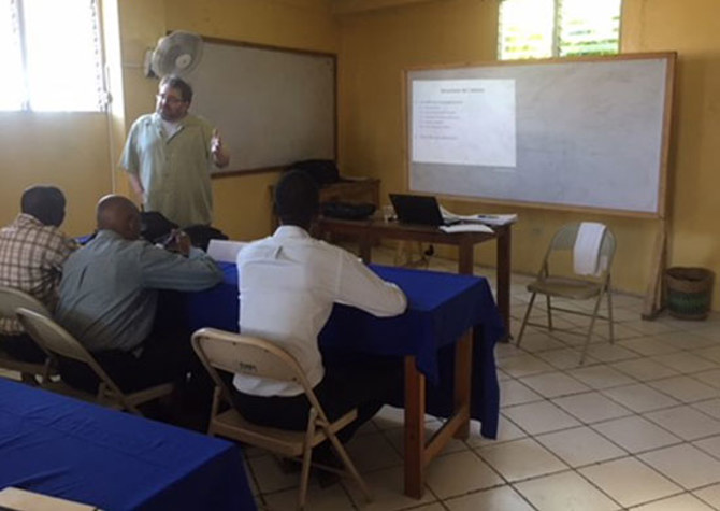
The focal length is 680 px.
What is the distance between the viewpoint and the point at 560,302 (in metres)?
4.98

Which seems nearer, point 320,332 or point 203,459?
point 203,459

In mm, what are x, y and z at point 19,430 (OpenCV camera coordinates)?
(-737, 380, 1478)

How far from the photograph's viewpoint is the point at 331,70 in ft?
22.5

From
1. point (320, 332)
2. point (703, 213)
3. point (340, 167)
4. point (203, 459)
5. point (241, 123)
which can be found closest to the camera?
point (203, 459)

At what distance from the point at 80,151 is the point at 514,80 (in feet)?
10.4

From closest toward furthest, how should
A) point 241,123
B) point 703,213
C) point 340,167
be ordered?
point 703,213
point 241,123
point 340,167

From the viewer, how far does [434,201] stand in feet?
12.8

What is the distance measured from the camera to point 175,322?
9.12 ft

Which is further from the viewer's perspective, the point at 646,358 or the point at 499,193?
the point at 499,193

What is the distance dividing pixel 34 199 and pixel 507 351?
2667 millimetres

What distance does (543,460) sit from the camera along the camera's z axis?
276 cm

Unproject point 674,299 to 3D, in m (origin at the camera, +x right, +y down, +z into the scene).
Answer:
(2.14, 0.30, 4.63)

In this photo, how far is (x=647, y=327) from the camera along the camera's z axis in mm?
4453

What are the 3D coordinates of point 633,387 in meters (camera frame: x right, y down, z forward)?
(1.40, 0.68, 3.49)

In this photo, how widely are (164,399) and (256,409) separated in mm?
857

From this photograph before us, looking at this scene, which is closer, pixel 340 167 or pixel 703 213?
pixel 703 213

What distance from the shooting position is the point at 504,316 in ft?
13.7

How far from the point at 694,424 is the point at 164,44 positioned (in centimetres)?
370

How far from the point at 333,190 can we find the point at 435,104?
1457 mm

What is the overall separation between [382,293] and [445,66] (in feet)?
11.5

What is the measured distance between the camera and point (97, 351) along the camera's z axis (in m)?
2.46

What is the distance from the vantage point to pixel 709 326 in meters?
4.48
